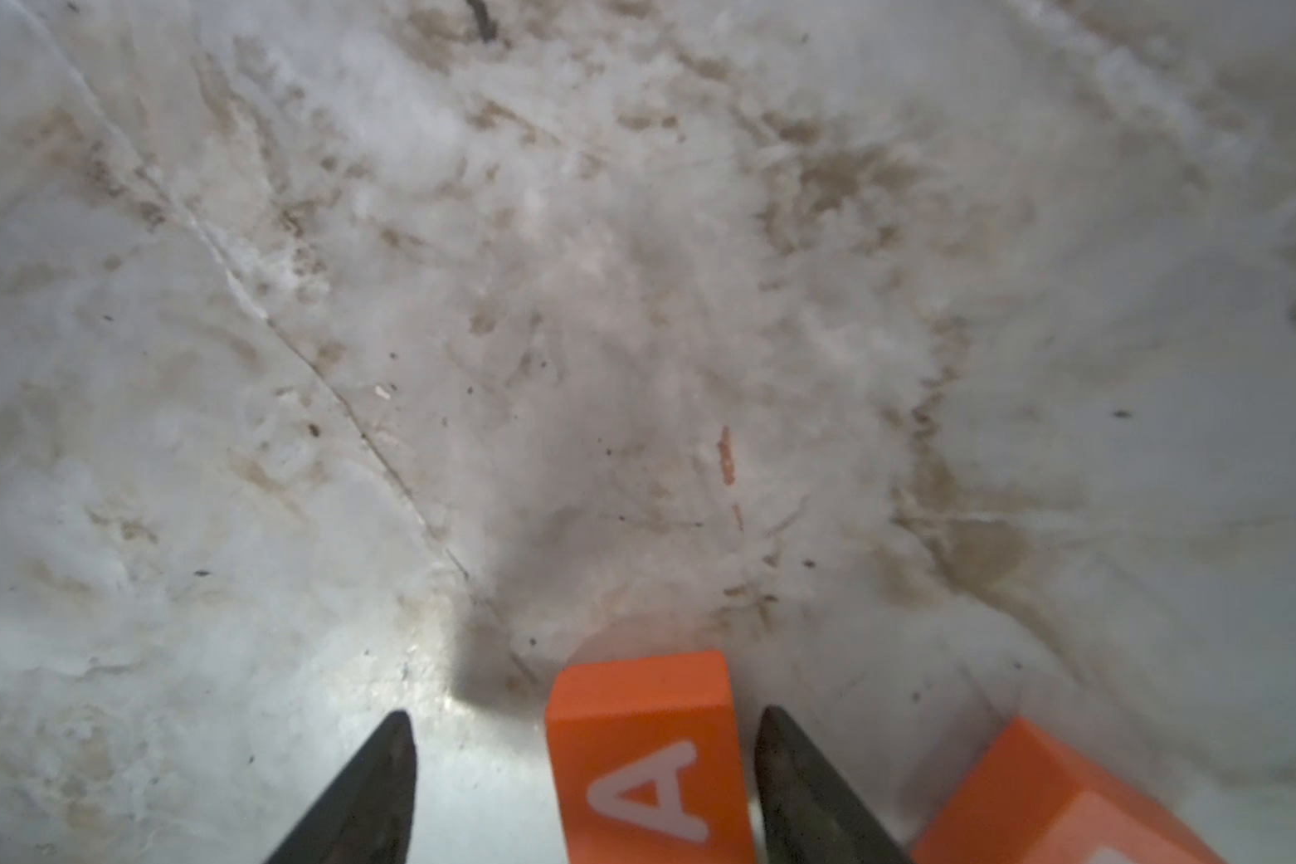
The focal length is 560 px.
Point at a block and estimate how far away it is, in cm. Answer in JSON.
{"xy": [639, 720], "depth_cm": 8.6}
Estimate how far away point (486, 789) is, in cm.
10.7
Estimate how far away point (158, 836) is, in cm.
12.0
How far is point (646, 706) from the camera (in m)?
0.086
